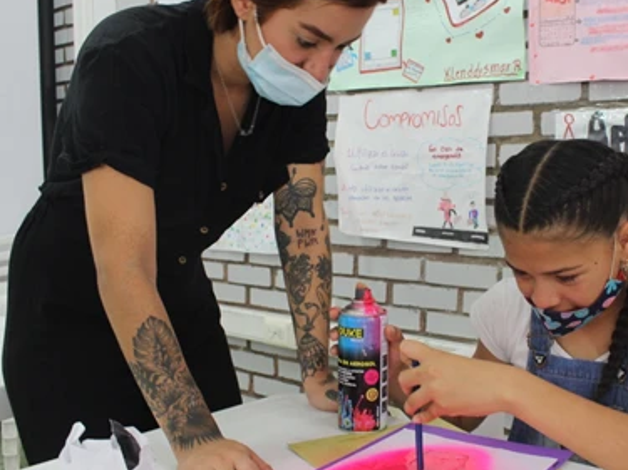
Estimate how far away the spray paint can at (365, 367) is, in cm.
119.5
